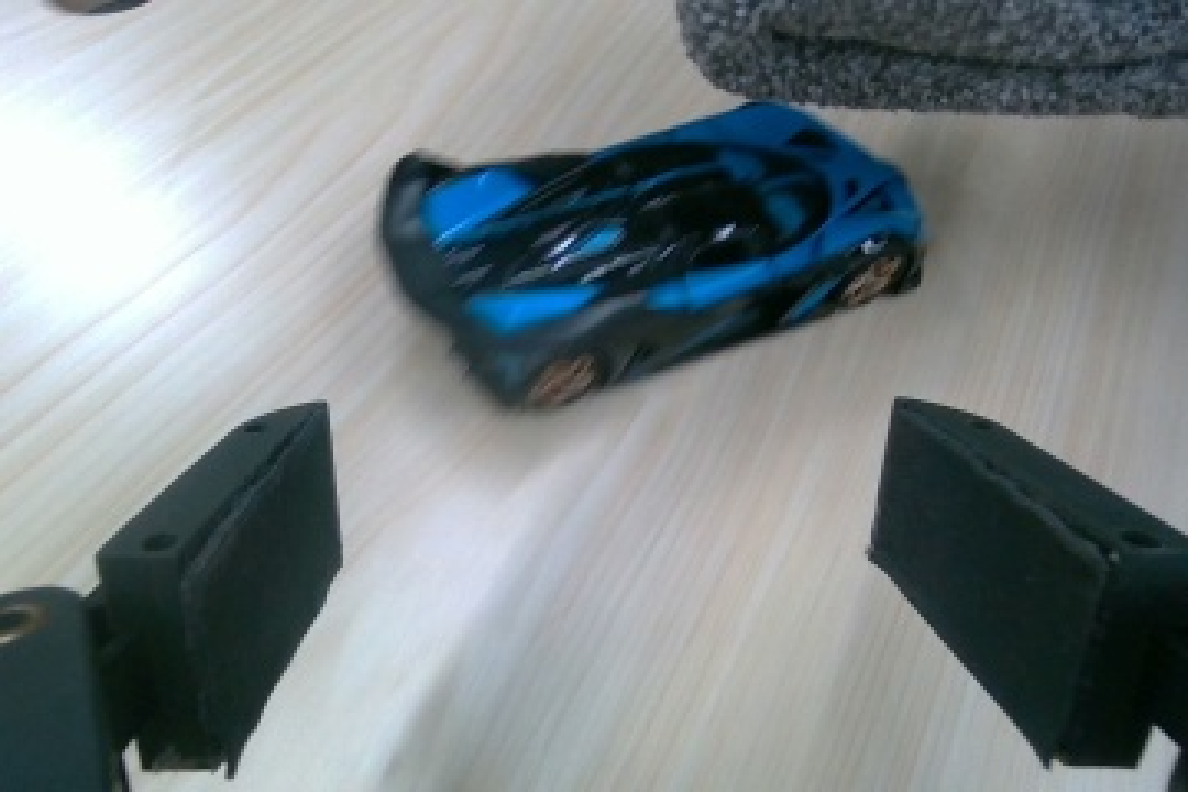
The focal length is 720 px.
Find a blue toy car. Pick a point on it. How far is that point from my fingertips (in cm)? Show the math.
Where the fingertips would meet: at (599, 444), depth ≈ 11.4 cm
Blue toy car: at (655, 249), depth ≈ 17.4 cm
Forward = object depth - fingertip depth = 17.4 - 11.4 = 6.0 cm
Right of the fingertips ≈ 1.9 cm
Down from the fingertips ≈ -4.3 cm
Straight-line distance = √(forward² + right² + down²) = √(6.0² + 1.9² + (-4.3)²) = 7.6 cm
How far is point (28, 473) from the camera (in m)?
0.17
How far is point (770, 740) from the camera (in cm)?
14.0
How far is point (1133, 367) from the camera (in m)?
0.19
